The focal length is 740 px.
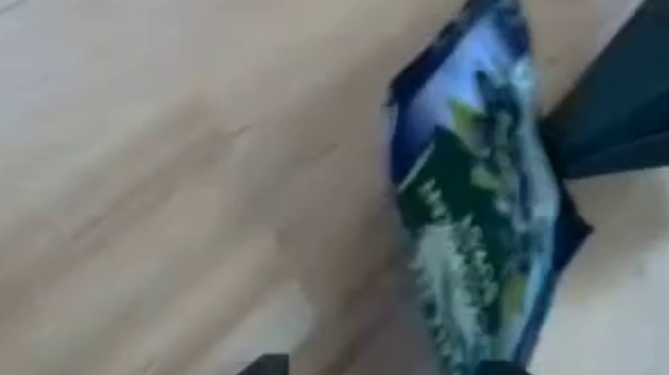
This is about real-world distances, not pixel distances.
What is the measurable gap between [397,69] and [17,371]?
0.260 ft

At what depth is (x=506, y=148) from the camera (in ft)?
0.470

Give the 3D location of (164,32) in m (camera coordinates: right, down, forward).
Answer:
(-0.022, -0.020, 0.098)

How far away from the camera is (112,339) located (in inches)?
3.58

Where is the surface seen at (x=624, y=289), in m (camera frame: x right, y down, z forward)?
(0.077, 0.027, 0.195)

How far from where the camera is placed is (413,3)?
0.134 metres

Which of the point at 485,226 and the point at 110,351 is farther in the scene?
the point at 485,226

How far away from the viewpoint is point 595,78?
158 millimetres

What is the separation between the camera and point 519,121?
0.149 m

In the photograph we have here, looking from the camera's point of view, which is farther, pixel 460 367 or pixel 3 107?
pixel 460 367

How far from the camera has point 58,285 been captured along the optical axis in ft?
0.284

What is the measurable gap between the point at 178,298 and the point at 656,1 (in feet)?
0.395

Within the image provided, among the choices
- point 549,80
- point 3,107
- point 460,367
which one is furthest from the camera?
point 549,80

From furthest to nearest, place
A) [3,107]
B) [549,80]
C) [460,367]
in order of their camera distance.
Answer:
[549,80]
[460,367]
[3,107]

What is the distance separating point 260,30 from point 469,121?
4.5 cm

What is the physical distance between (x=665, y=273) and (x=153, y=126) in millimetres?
170

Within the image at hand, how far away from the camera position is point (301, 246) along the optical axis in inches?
4.47

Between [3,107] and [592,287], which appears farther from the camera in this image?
[592,287]

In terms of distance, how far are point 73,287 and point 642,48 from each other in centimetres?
12.4

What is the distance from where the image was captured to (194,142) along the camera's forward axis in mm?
101

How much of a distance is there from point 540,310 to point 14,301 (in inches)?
4.25

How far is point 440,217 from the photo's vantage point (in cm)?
12.5

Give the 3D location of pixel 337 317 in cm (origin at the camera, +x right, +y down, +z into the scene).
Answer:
(0.1, 2.1, 11.9)
